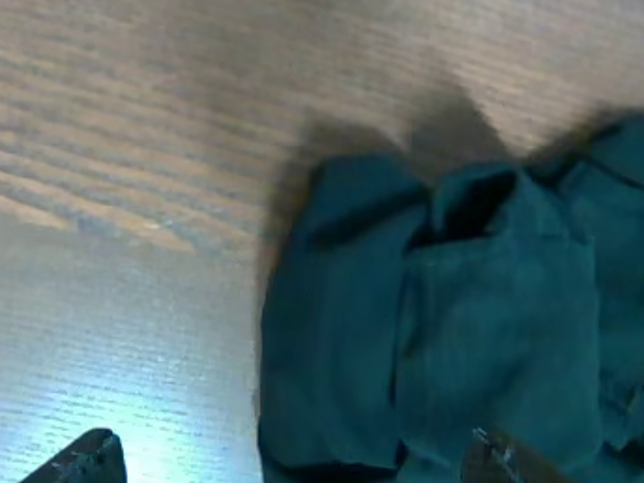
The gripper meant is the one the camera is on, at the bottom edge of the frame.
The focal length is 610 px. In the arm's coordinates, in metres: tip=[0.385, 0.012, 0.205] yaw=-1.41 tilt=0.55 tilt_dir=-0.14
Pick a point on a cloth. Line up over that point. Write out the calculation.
Cloth: pixel (577, 300)
Spot straight below the gripper: (217, 338)
Error right in the image: about 0.145 m
Error up in the image: about 0.021 m
Image right, in the arm's axes = (cos(yaw), sin(yaw)) = (cos(-1.41), sin(-1.41)) = (0.160, -0.987)
Image up, in the arm's axes = (-sin(yaw), cos(yaw)) = (0.987, 0.160)
Move = error right * image right + error up * image up = 0.145 * (0.160, -0.987) + 0.021 * (0.987, 0.160) = (0.044, -0.140) m
Goal = tip + move = (0.385, 0.012) + (0.044, -0.140) = (0.429, -0.128) m
Length of the move = sqrt(0.044^2 + (-0.140)^2) = 0.147 m
Lined up before the move (within 0.02 m)? 0.147 >= 0.02, so no
